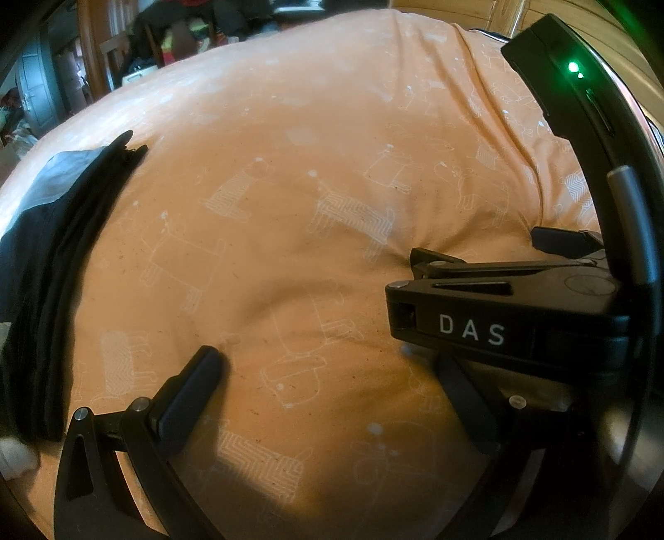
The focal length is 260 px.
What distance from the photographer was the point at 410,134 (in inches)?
7.16

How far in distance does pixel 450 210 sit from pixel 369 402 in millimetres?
112

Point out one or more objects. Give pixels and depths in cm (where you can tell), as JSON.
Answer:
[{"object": "orange bedcover", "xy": [290, 145], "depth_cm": 17.4}, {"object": "dark door", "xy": [37, 96]}]

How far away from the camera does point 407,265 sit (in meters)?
0.118

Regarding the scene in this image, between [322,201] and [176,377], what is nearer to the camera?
[176,377]

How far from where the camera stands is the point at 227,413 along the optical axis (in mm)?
85

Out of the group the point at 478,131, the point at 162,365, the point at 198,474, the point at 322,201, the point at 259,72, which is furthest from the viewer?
the point at 259,72

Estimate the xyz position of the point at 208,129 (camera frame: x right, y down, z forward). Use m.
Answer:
(-0.120, -0.147, 0.203)

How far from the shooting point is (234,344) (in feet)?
0.327

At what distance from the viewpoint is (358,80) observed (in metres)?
0.249

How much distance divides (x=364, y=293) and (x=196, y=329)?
77 mm

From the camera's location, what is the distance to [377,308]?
0.110m

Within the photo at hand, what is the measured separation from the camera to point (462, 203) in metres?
0.136

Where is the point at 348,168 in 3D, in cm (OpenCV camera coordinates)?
(1.3, -7.1, 15.7)

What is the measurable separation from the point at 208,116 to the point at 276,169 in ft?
0.537

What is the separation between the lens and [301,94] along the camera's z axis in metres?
0.239

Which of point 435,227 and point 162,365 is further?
point 435,227

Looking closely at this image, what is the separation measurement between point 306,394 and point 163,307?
0.256ft
